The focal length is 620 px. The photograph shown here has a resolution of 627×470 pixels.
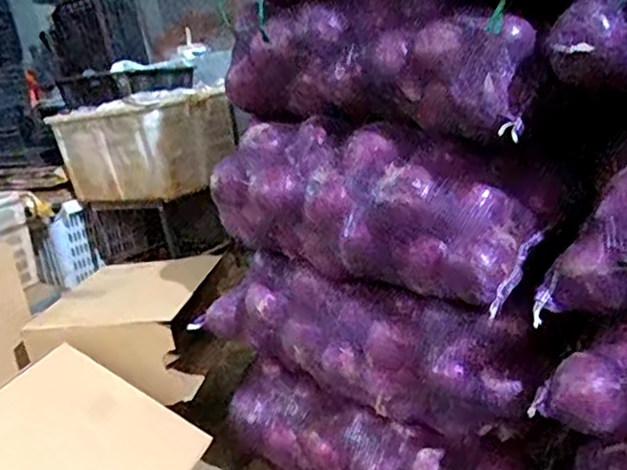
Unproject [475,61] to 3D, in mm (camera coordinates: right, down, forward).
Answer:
(201, -216, 760)

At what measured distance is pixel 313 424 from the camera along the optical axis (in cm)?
110.1

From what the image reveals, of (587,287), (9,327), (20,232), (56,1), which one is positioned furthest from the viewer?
(56,1)

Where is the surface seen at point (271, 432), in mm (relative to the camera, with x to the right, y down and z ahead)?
(-76, 364, 1142)

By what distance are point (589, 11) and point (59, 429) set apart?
1.001 meters

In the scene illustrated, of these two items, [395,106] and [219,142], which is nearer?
[395,106]

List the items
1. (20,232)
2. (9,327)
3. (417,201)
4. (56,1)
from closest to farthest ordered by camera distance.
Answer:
(417,201) → (9,327) → (20,232) → (56,1)

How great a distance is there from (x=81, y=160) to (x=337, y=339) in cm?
146.7

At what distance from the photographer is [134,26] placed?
2.418 metres

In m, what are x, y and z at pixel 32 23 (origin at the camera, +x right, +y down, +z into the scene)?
(-1.149, -0.868, 2.580)

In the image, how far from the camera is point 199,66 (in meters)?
2.219

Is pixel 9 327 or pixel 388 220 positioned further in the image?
pixel 9 327

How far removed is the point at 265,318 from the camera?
1091 millimetres

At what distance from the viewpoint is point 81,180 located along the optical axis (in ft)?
7.220

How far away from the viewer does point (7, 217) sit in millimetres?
2036

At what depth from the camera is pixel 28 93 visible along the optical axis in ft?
8.483

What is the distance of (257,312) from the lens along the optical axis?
109.6 cm

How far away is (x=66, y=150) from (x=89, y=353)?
118.5cm

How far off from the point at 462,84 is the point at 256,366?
0.654 m

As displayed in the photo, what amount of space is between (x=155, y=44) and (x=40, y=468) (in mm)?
1797

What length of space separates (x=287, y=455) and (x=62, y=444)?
0.385 m

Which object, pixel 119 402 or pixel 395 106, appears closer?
pixel 395 106

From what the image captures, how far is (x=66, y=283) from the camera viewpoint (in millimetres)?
2303
